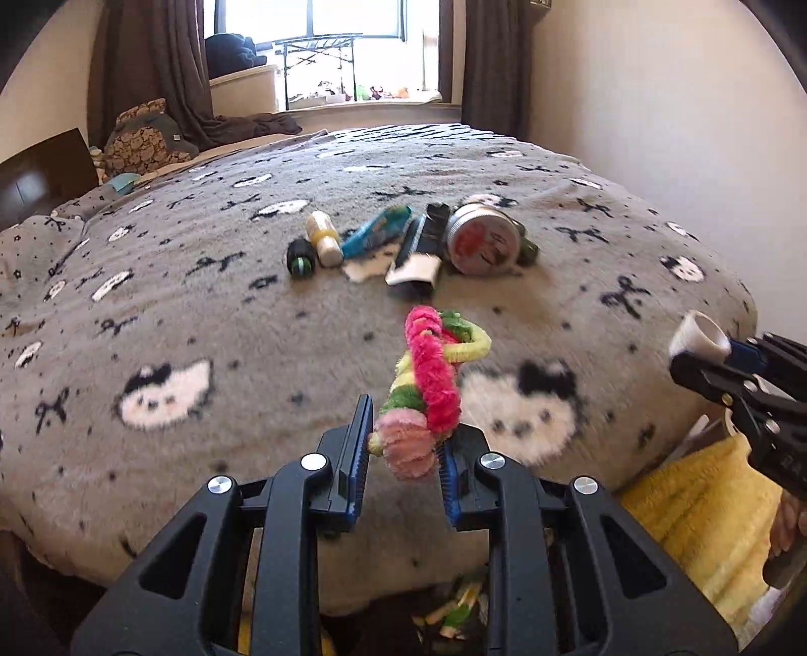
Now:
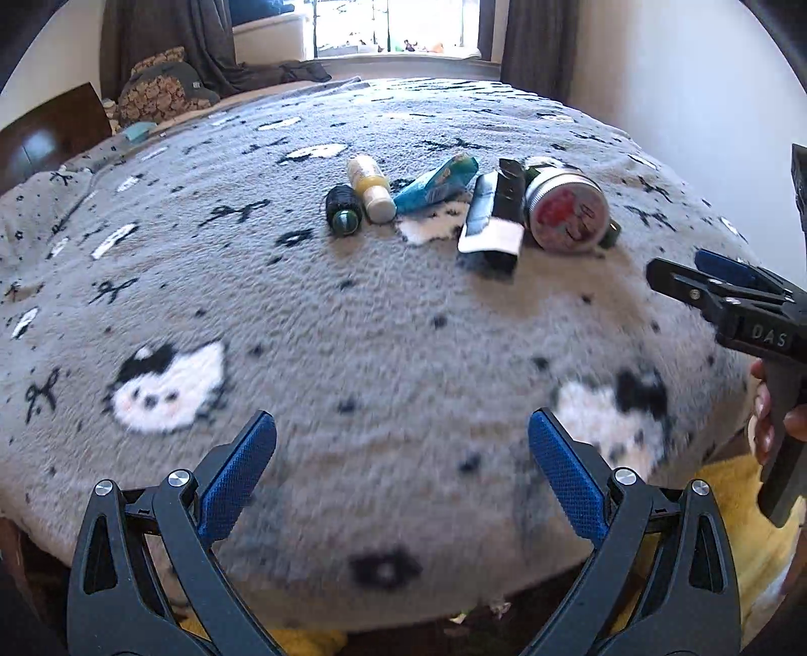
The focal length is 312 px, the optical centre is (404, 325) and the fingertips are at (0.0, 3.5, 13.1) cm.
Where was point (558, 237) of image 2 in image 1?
[476, 263]
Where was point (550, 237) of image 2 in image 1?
[469, 264]
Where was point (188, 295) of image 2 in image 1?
[181, 328]
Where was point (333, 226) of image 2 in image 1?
[292, 272]
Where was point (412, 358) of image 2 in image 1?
[346, 364]
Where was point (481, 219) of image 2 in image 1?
[406, 256]
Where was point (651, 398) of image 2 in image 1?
[556, 383]
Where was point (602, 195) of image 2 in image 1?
[513, 223]
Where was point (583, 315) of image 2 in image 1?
[492, 323]
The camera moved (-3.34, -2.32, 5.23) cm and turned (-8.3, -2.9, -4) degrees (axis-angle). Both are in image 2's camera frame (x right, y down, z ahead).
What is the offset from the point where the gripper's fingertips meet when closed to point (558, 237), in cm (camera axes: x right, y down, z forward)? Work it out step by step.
Same point in image 1: (476, 263)
Lens distortion: too large to triangulate
Depth by eye: about 21.2 cm
Right of the camera: about 11.8 cm
Down from the camera: about -6.7 cm
From the fingertips = (right, down, depth) - fingertips = (11.8, -6.7, 21.2) - (0.0, 3.5, 13.1) = (11.8, -10.2, 8.1) cm
Is that point where the fingertips would close? no
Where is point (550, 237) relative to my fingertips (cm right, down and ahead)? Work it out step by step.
Same point in image 1: (469, 264)
Lens distortion: too large to triangulate
Depth by eye: about 21.3 cm
Right of the camera: about 11.2 cm
Down from the camera: about -6.7 cm
From the fingertips = (right, down, depth) - fingertips = (11.2, -6.7, 21.3) - (0.0, 3.5, 13.1) = (11.2, -10.2, 8.2) cm
Is that point where the fingertips would close? no
